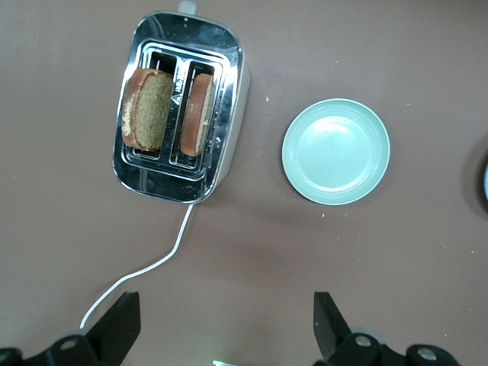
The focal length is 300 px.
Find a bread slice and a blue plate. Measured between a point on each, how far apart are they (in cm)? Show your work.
Bread slice: at (146, 101), depth ~ 37.0 cm
Blue plate: at (336, 144), depth ~ 56.2 cm
Difference across the image ~ 29.8 cm
Depth difference = 56.2 - 37.0 = 19.2 cm
Distance = sqrt(difference across the image**2 + depth difference**2) = sqrt(29.8**2 + 19.2**2) = 35.4 cm
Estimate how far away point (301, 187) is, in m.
0.571
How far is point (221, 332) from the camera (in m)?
0.656
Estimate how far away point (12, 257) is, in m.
0.645
